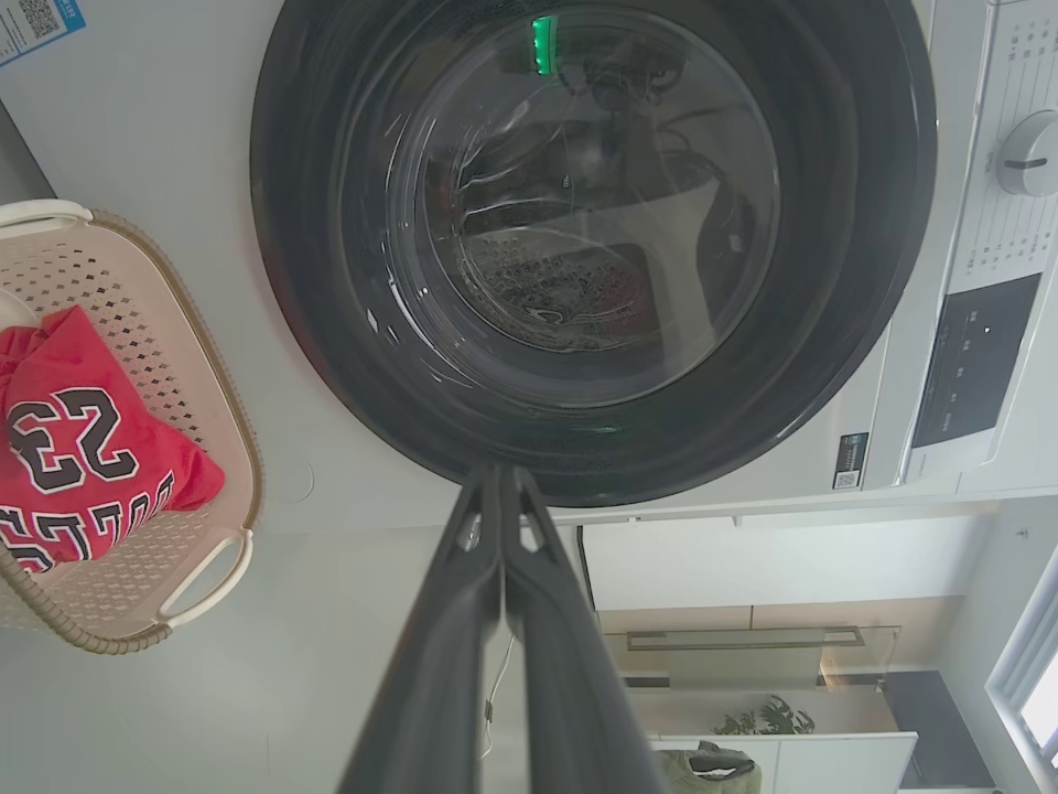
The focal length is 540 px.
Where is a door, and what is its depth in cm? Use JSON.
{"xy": [596, 244], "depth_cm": 45.7}
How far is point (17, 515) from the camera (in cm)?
32.8
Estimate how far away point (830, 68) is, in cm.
30.2
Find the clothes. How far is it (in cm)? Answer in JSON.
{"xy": [72, 453], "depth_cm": 36.5}
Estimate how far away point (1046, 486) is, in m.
0.490
